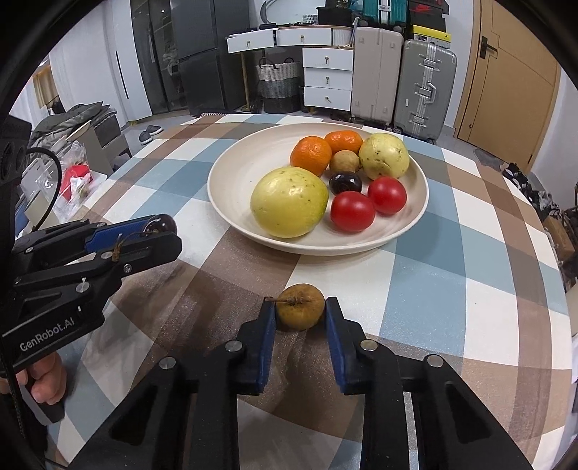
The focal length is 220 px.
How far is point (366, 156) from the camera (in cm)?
19.9
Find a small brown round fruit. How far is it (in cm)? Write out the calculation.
Position in the image: (300, 315)
Edges: (296, 284), (305, 330)
Span in the image = √((305 - 296)² + (330 - 284)²) = 47 px
True span ≈ 2.7 cm
Depth = focal length × true span / span in the image = 220 × 2.7 / 47 = 12.6 cm
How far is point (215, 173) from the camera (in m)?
0.202
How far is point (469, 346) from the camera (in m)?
0.119
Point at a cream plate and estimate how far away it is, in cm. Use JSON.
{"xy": [235, 170], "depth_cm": 22.9}
